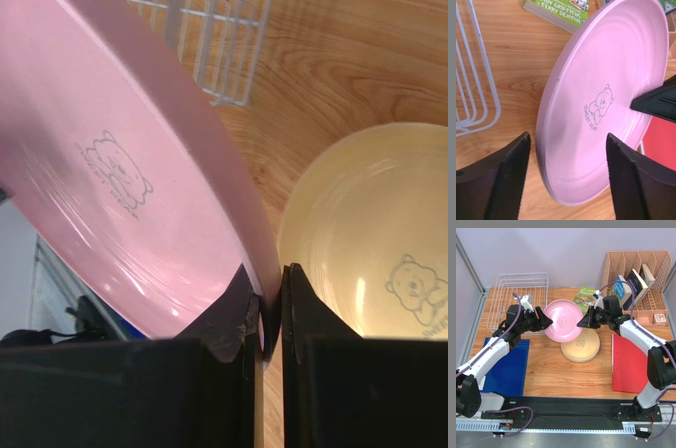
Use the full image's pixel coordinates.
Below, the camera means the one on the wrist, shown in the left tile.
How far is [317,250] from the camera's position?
29.3 centimetres

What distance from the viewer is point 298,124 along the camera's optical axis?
323 millimetres

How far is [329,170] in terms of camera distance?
0.258m

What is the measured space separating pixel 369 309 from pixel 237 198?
0.217 m

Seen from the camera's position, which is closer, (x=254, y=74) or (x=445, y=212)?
(x=445, y=212)

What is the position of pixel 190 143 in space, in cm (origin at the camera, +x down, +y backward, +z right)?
(-1.7, -8.7, -0.7)

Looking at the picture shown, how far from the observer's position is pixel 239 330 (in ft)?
0.281

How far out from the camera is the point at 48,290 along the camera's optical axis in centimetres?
79.3

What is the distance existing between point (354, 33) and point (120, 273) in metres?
0.226

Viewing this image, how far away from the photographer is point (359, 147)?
0.244 meters

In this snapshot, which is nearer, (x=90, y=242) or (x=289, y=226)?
(x=90, y=242)

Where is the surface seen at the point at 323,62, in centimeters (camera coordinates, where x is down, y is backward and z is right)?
(-12.3, -30.0, 7.6)

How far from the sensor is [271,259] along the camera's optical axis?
0.109m

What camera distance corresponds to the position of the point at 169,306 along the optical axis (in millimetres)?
200

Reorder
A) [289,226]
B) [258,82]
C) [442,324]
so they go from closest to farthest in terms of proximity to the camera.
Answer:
[442,324]
[289,226]
[258,82]

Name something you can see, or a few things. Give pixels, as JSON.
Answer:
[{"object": "pink plate", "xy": [86, 158]}]

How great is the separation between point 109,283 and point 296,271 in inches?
4.77

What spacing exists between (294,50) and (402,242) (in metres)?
0.176
